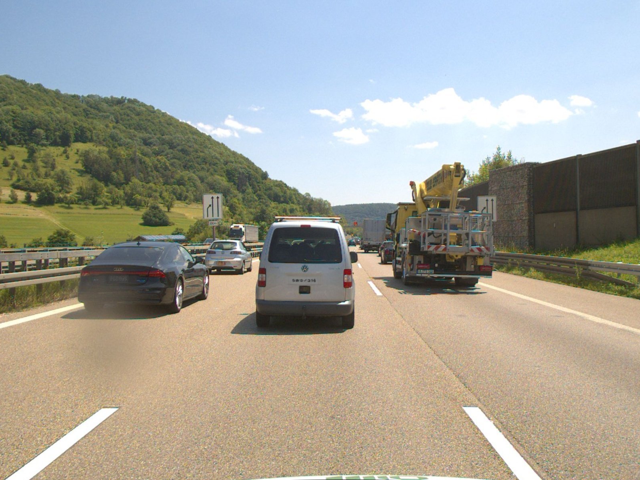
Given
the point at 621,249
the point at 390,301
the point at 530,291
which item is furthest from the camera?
the point at 621,249

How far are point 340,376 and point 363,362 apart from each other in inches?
34.3

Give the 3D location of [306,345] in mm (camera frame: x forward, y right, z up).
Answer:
(9438, -191, -1458)

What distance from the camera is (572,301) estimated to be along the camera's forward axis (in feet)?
54.1

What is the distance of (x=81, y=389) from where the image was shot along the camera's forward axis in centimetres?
667

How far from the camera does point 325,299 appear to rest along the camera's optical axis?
1054cm

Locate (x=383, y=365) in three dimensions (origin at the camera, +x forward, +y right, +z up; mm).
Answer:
(8050, 791, -1489)

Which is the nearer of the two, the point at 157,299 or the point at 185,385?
the point at 185,385

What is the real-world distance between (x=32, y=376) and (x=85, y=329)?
12.7ft

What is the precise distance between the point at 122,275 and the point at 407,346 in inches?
225

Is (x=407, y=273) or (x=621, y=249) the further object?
(x=621, y=249)

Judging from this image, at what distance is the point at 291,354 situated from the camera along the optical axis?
8696mm

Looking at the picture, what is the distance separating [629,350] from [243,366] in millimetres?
5402

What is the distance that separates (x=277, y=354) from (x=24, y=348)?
355 cm

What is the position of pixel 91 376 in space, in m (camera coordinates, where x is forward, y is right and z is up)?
(7.34, -2.56, -1.45)

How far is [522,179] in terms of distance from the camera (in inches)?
1572

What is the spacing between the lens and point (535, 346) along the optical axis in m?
9.32

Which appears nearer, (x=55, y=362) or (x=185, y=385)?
(x=185, y=385)

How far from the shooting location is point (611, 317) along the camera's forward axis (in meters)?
12.9

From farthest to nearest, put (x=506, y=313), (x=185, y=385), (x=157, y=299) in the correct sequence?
(x=506, y=313), (x=157, y=299), (x=185, y=385)

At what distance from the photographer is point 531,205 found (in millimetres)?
39381

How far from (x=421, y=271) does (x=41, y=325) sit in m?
11.1

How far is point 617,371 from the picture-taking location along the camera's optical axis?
7592 millimetres
